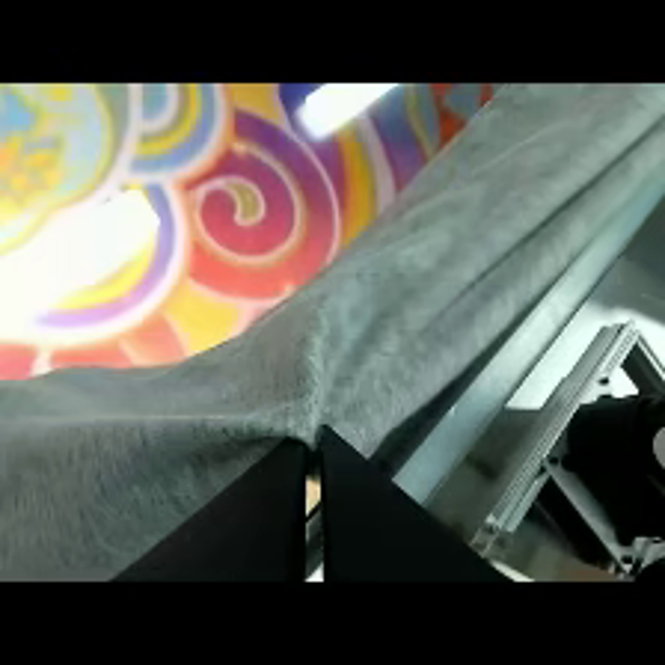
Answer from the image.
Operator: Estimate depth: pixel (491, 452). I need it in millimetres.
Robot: 668 mm
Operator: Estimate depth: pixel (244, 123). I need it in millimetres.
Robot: 638 mm
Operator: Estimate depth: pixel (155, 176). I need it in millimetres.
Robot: 579 mm
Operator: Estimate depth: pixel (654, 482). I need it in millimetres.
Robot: 632 mm
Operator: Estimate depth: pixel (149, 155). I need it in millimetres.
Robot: 582 mm
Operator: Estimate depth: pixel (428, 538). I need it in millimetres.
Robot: 114 mm
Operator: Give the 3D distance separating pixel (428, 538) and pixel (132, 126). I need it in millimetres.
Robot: 539 mm
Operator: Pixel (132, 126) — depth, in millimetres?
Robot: 583 mm
